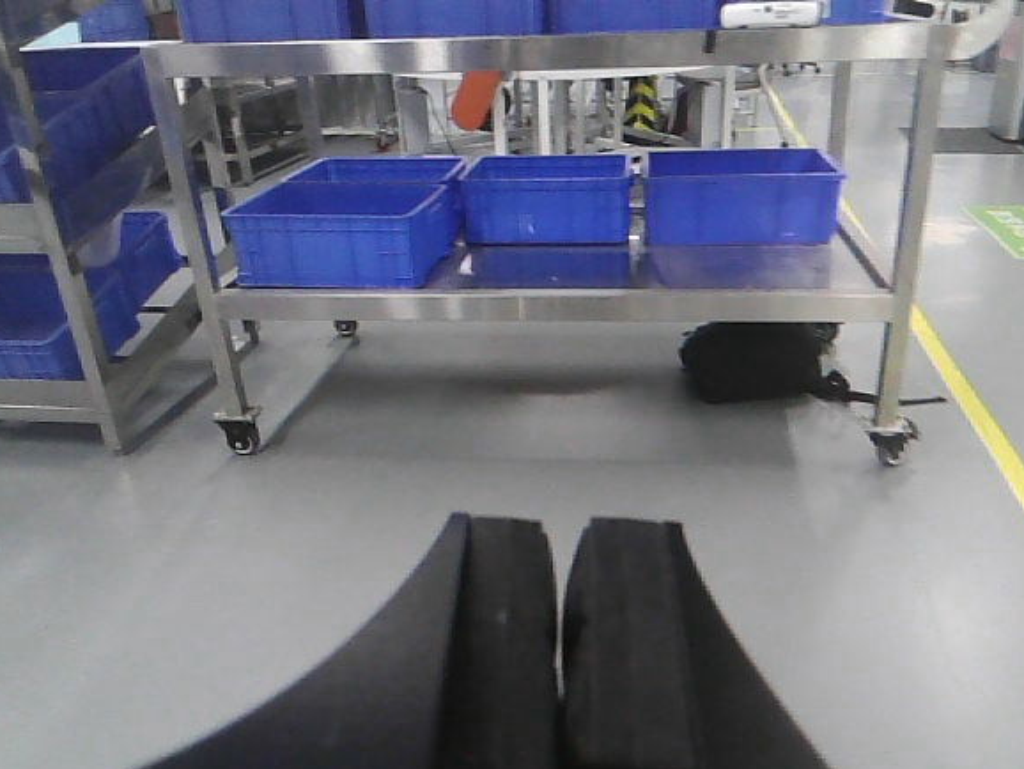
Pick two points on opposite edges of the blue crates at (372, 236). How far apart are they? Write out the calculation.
Actual size ≈ 47.8 cm
Endpoints: (230, 233), (452, 238)
Size in pixels = √((452 − 230)² + (238 − 233)²) = 222 px
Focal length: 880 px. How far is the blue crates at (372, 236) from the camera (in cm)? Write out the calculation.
Depth = focal length × actual size / size in pixels = 880 × 47.8 / 222 = 189.5 cm
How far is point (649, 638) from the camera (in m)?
0.088
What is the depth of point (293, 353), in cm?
248.8
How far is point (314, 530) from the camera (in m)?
1.720
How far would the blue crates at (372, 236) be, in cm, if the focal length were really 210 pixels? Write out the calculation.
Depth = focal length × actual size / size in pixels = 210 × 47.8 / 222 = 45.2 cm
